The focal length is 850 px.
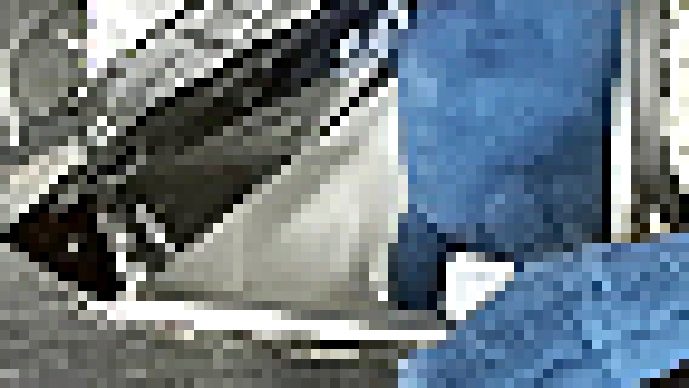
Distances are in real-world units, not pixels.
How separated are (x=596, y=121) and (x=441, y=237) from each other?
4.82 inches

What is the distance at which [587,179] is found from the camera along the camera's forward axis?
1.423 ft

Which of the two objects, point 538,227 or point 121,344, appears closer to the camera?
point 538,227

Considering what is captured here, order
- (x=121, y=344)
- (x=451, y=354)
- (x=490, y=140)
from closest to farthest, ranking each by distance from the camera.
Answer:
(x=451, y=354), (x=490, y=140), (x=121, y=344)

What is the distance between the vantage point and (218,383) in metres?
0.723

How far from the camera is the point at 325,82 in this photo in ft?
1.561

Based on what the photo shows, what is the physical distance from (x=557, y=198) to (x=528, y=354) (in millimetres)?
139

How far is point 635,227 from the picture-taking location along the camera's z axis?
37.0cm

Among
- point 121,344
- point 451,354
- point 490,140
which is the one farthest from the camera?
point 121,344

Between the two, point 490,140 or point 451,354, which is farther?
point 490,140

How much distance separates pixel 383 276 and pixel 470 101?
187mm

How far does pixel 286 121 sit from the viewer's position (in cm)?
47.5

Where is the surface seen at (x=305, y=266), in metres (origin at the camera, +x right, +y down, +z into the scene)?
(-0.028, 0.057, 0.659)

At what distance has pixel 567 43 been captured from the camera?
449 millimetres

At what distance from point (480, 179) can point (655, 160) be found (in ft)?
0.429

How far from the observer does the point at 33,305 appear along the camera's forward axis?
87.0cm

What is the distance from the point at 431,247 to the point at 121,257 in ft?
0.583

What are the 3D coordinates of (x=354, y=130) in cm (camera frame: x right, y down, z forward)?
(0.9, -4.7, 65.4)

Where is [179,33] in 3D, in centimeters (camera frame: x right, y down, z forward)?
(-8.8, -8.7, 49.7)

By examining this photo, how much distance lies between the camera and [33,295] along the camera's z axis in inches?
34.39

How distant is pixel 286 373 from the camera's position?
2.243ft

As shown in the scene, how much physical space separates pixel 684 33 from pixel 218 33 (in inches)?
9.39
